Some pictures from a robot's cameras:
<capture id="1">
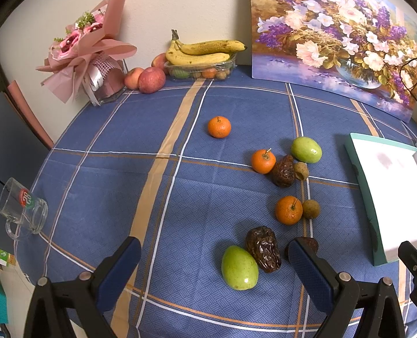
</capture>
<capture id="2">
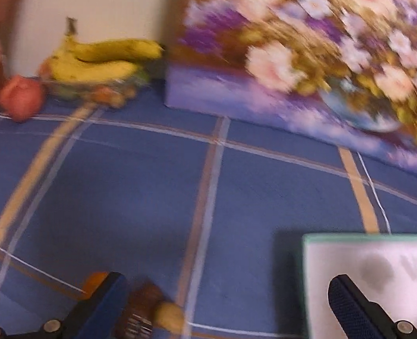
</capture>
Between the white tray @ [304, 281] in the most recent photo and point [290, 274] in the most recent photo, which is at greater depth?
Point [290, 274] in the most recent photo.
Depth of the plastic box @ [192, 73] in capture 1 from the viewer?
~43.2 cm.
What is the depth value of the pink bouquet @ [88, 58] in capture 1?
~26.5 cm.
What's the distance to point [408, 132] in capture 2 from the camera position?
~32.4 cm.
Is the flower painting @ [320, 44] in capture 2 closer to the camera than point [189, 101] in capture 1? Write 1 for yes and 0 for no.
1
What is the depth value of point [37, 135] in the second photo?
~30.8 cm.
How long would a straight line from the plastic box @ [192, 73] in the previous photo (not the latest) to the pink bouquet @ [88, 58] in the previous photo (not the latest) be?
~27.6 cm.
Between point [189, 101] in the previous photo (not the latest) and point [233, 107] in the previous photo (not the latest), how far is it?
~10.0 cm.
